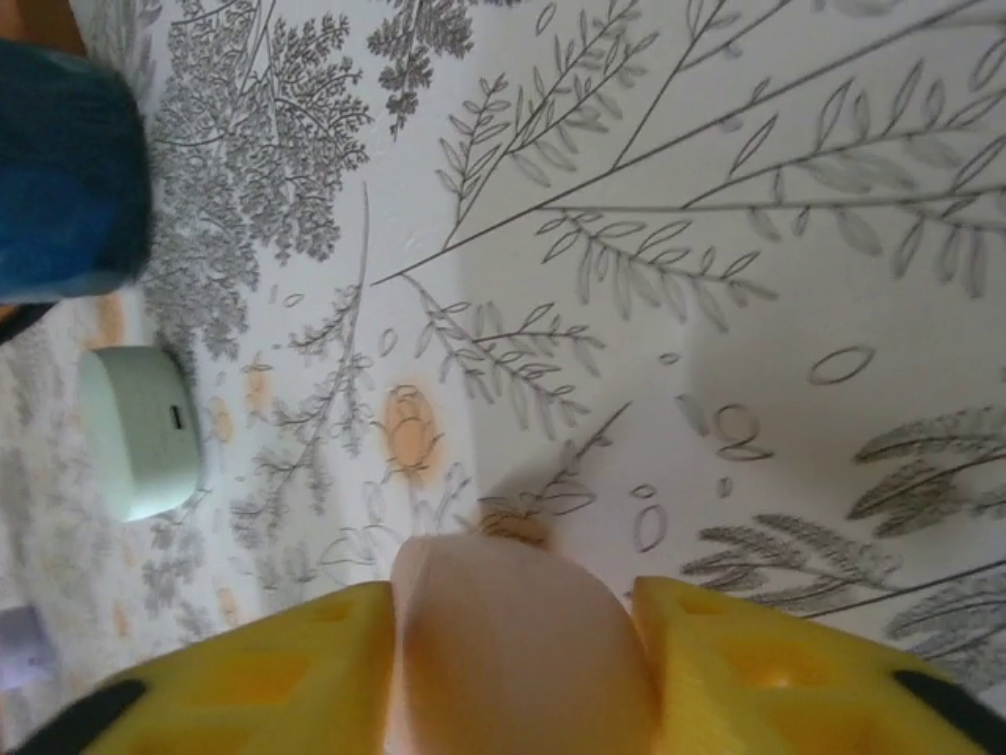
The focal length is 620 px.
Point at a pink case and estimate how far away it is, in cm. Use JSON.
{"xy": [511, 670], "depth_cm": 7.4}
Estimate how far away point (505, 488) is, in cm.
12.1
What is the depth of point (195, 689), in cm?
6.3
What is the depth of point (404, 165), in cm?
12.7
